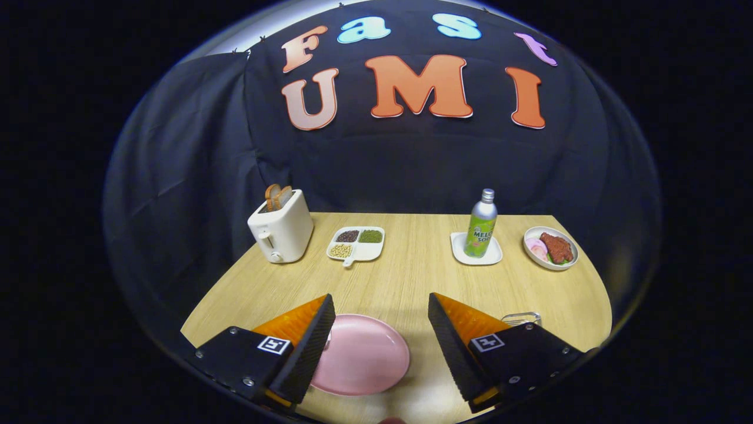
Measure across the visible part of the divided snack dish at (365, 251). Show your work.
Physical size: about 15.8 cm
Edges: (327, 246), (382, 246)
Size in the image = 382 - 327 = 55 px
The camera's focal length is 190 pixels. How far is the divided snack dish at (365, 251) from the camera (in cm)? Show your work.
Depth = focal length * physical size / size in the image = 190 * 15.8 / 55 = 54.6 cm
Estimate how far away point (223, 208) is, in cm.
67.6
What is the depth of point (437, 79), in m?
0.45
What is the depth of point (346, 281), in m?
0.43
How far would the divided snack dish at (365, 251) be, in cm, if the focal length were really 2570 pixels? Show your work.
Depth = focal length * physical size / size in the image = 2570 * 15.8 / 55 = 738.3 cm
